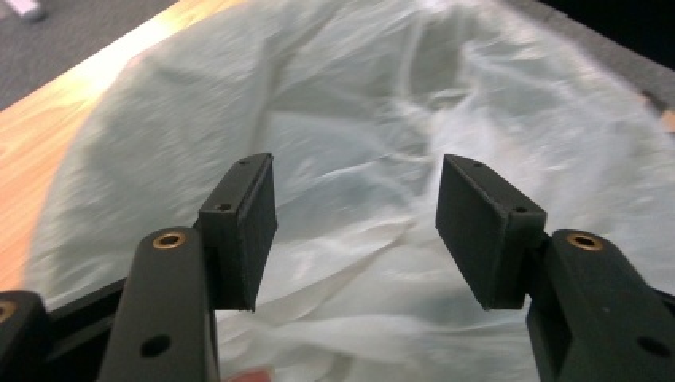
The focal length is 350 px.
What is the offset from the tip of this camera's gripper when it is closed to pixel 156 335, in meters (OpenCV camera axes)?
(-0.032, 0.026, -0.056)

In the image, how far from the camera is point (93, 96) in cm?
35.7

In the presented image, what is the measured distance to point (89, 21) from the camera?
1.212 metres

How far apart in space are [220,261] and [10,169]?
1.209ft

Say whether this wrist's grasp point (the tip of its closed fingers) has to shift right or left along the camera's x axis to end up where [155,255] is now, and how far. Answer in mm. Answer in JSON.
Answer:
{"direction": "left", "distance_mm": 42}

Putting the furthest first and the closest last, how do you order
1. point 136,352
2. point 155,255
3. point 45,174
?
point 45,174, point 155,255, point 136,352

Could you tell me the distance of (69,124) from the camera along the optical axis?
342 mm

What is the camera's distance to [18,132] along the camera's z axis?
335 mm

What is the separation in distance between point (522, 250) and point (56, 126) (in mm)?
421

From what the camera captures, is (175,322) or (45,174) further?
(45,174)

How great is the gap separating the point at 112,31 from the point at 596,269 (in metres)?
1.526

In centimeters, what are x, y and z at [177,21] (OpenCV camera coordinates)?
(-19.0, -20.1, 40.6)

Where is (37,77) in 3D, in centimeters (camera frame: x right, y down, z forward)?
(-96.3, -36.6, 110.0)

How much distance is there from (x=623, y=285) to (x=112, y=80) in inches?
17.46

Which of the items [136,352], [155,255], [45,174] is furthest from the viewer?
[45,174]

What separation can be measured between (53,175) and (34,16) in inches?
51.15

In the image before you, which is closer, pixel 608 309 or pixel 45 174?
pixel 608 309

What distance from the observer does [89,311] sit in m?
0.069

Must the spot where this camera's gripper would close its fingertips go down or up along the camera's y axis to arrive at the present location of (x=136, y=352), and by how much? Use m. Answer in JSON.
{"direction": "down", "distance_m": 0.028}

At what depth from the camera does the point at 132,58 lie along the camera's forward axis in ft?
1.143

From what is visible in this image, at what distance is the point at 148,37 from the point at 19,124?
0.158 metres

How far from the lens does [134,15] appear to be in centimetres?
124.0

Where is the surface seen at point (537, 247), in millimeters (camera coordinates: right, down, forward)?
(46, 13, 79)

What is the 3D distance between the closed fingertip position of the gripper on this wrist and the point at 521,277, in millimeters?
53

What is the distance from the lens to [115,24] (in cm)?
121.4

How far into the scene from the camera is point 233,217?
7.6 centimetres
